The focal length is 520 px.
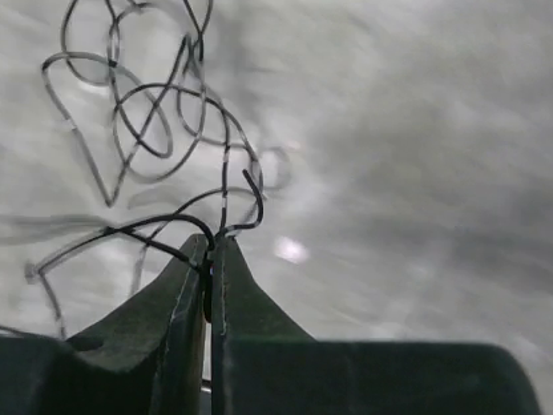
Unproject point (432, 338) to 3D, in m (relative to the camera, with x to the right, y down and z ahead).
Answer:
(0.060, 0.051, 0.212)

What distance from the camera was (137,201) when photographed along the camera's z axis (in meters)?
0.238

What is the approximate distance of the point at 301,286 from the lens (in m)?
0.224

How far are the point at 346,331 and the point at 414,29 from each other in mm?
122

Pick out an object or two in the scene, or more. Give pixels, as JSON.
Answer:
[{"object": "strand", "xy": [206, 249]}]

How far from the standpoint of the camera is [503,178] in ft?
0.610

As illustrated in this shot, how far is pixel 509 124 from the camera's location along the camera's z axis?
0.591 feet

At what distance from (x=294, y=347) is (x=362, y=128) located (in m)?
0.169

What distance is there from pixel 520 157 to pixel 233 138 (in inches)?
4.14

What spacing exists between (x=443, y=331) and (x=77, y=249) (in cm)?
17.4

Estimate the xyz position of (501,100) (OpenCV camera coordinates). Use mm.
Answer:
(75, -36, 179)

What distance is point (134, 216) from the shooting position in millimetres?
241

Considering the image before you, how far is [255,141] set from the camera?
21.1cm

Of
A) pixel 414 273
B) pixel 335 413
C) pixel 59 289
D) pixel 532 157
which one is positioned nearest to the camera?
pixel 335 413

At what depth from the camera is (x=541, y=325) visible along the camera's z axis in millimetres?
197

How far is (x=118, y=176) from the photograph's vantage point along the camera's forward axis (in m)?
0.237

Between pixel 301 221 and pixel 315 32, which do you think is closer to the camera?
pixel 315 32

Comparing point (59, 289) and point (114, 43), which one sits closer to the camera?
point (114, 43)
